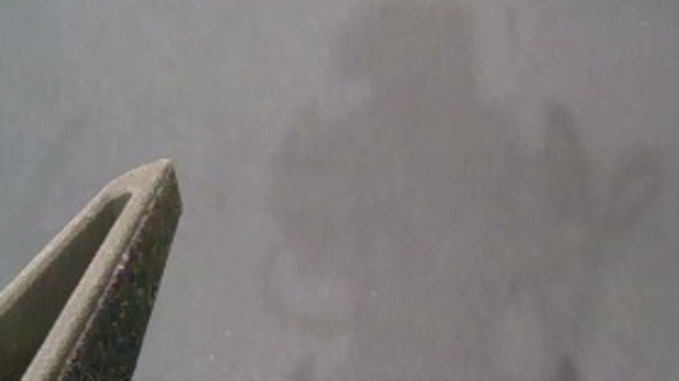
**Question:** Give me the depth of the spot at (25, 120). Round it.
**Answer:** About 14 inches.

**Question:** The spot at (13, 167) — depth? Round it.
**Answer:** About 14 inches.

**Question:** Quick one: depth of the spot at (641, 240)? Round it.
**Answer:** About 12 inches.

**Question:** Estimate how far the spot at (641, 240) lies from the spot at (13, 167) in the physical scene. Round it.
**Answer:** About 10 inches.

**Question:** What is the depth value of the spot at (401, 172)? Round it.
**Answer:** About 13 inches.

